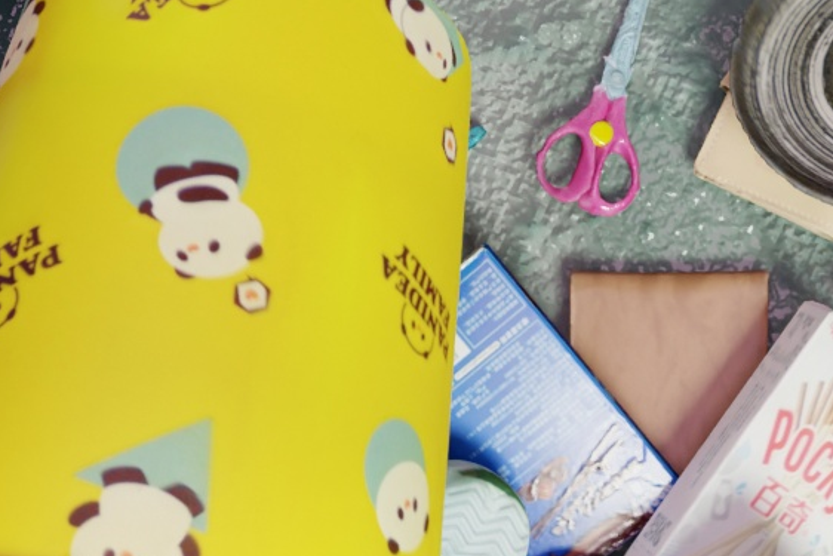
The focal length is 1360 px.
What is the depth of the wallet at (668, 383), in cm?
68.9
